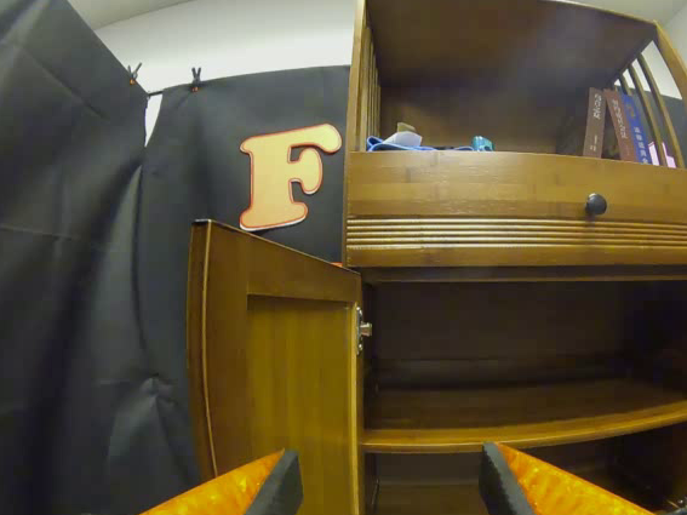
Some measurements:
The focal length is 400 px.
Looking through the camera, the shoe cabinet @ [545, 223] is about 14.5 in away.
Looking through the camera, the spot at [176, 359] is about 35.0 in away.
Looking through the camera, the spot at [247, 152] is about 39.7 in away.
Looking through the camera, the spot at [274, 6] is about 69.2 in away.
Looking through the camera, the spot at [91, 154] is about 30.8 in away.
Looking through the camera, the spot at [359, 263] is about 15.5 in away.
